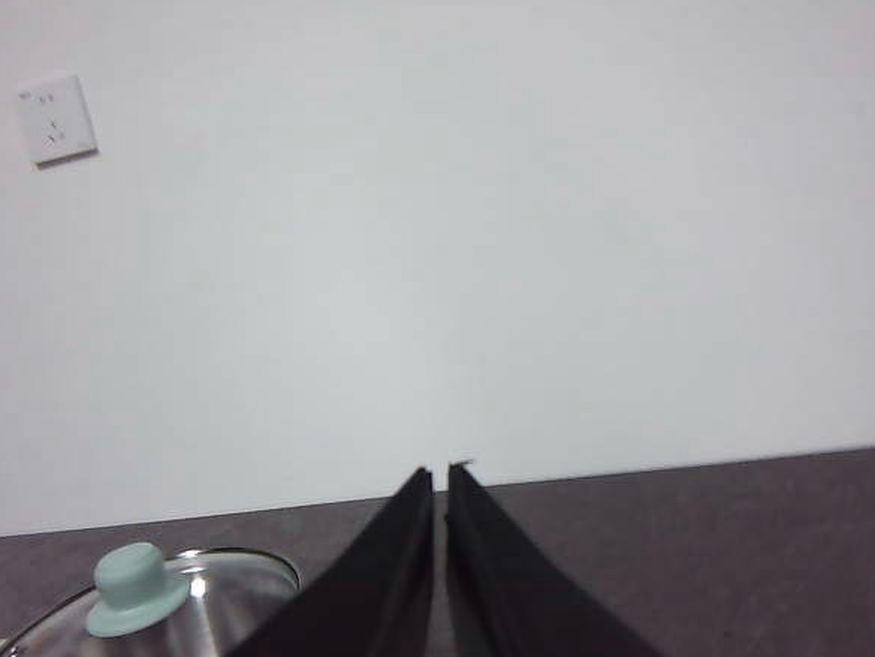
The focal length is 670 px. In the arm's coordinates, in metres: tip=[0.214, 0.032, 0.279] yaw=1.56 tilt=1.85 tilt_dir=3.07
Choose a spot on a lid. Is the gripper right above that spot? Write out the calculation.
Lid: pixel (157, 614)
Where the gripper would land: below the image
Offset right in the image ~ -0.155 m
Offset up in the image ~ 0.185 m
Image right, in the arm's axes = (cos(yaw), sin(yaw)) = (cos(1.56), sin(1.56)) = (0.011, 1.000)
Image up, in the arm's axes = (-sin(yaw), cos(yaw)) = (-1.000, 0.011)
Move = offset right * image right + offset up * image up = -0.155 * (0.011, 1.000) + 0.185 * (-1.000, 0.011) = (-0.187, -0.153) m
Goal = tip + move = (0.214, 0.032) + (-0.187, -0.153) = (0.027, -0.121) m
Distance to move = sqrt((-0.187)**2 + (-0.153)**2) = 0.242 m
Lined up (within 0.02 m)? 0.242 >= 0.02, so no
